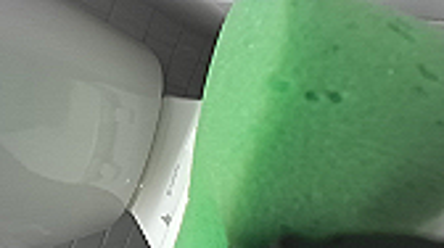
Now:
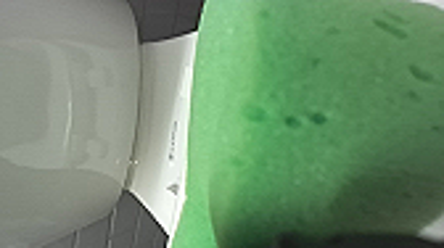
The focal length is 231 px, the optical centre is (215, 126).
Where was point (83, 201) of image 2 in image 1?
[90, 214]
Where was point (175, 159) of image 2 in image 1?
[172, 194]
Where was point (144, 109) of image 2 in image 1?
[155, 146]
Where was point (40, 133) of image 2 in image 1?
[74, 158]
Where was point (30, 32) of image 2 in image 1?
[84, 85]
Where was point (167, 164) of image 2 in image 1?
[165, 198]
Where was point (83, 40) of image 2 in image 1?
[119, 91]
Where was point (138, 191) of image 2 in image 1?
[138, 213]
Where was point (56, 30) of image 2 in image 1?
[102, 83]
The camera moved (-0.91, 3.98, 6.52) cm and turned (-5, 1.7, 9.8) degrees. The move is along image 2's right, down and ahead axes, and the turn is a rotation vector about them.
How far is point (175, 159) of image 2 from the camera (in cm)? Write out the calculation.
Match in image 1: (172, 194)
Lens distortion: small
Corrected for the turn = (172, 194) rotated by (5, -1.7, -9.8) degrees = (176, 180)
Shift in y = 180 - 159 = 21 px
Pixels from centre = 180 - 126 = 54 px
Depth = (focal length * move down - pixels from centre * move ahead) / shift = (231 * 3.98 - 54 * 6.52) / 21 = (919.38 - 352.08) / 21 = 567.3 / 21 = 27.0 cm
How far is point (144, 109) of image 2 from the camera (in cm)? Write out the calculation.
Match in image 1: (155, 146)
Lens distortion: small
Corrected for the turn = (155, 146) rotated by (5, -1.7, -9.8) degrees = (151, 136)
Shift in y = 136 - 109 = 27 px
Pixels from centre = 136 - 126 = 10 px
Depth = (focal length * move down - pixels from centre * move ahead) / shift = (231 * 3.98 - 10 * 6.52) / 27 = (919.38 - 65.2) / 27 = 854.18 / 27 = 31.6 cm
